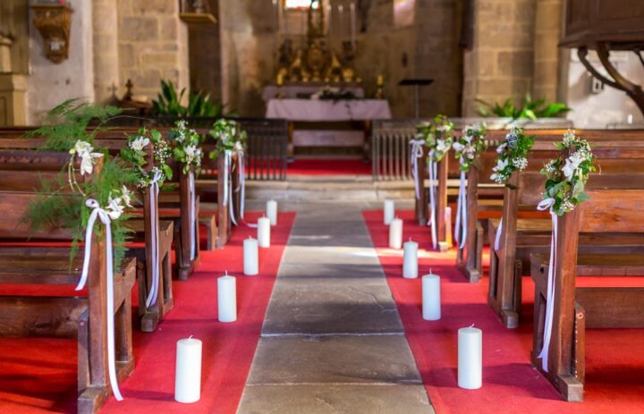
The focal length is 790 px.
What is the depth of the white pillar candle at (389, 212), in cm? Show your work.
Edges: (388, 199), (388, 225)
Physical size ~ 25.2 cm
Size in the image = 225 - 199 = 26 px
Distance from the camera = focal length * physical size / size in the image = 790 * 25.2 / 26 = 765.7 cm
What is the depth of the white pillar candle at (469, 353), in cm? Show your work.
Edges: (469, 325), (469, 389)
Physical size ~ 27.1 cm
Size in the image = 389 - 325 = 64 px
Distance from the camera = focal length * physical size / size in the image = 790 * 27.1 / 64 = 334.5 cm
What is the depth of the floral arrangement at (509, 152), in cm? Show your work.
Edges: (521, 128), (504, 184)
Physical size ~ 31.2 cm
Size in the image = sqrt((521 - 504)**2 + (184 - 128)**2) = 59 px
Distance from the camera = focal length * physical size / size in the image = 790 * 31.2 / 59 = 417.8 cm
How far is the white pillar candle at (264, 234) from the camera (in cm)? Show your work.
Edges: (263, 216), (263, 247)
Physical size ~ 26.0 cm
Size in the image = 247 - 216 = 31 px
Distance from the camera = focal length * physical size / size in the image = 790 * 26.0 / 31 = 662.6 cm
